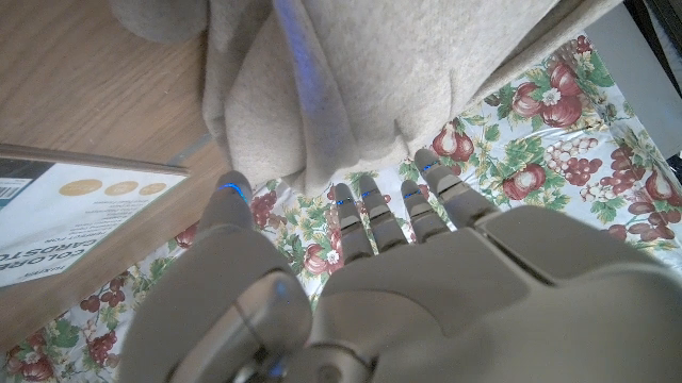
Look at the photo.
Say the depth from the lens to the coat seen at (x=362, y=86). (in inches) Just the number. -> 4.1
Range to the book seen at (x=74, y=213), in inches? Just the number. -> 10.7
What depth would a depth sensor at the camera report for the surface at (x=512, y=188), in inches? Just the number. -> 20.8
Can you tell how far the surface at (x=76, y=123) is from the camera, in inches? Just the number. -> 7.6
